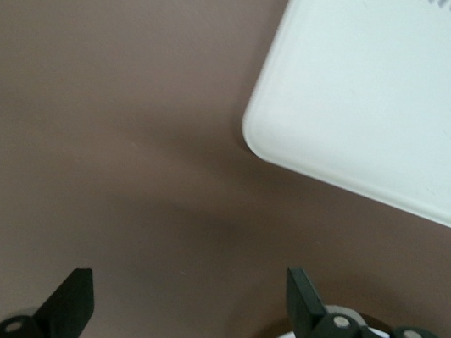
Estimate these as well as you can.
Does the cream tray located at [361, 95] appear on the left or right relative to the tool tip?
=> right
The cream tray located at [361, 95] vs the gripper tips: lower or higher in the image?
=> higher
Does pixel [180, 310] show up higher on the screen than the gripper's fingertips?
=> no
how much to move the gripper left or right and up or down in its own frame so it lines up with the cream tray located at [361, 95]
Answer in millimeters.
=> 153 right / 101 up
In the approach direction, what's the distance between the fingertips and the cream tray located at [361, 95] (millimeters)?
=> 157
